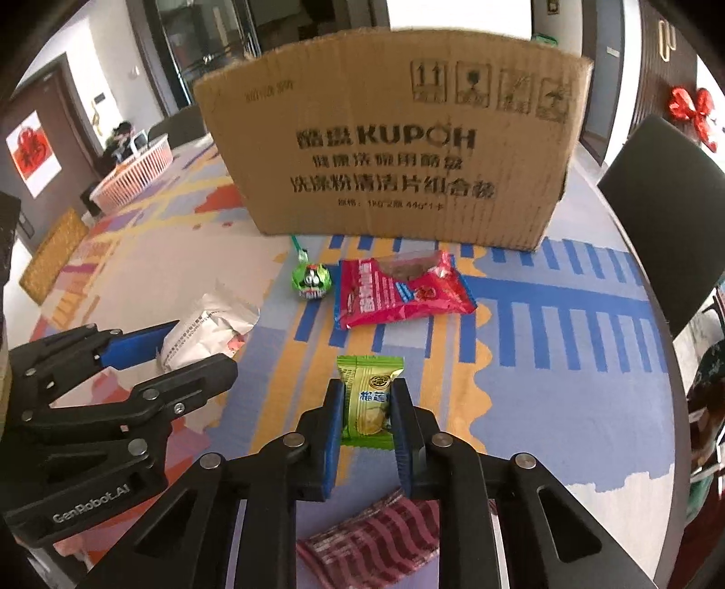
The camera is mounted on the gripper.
The camera sees point (203, 363) at a depth of 106 millimetres.
Point (562, 291) has a depth from the camera of 161 millimetres.
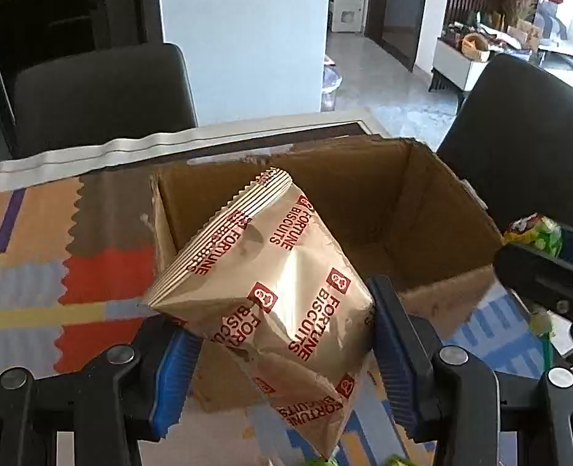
The camera sees point (421, 373) at a depth of 79 millimetres.
Point (274, 376) has a depth from the camera of 96 millimetres.
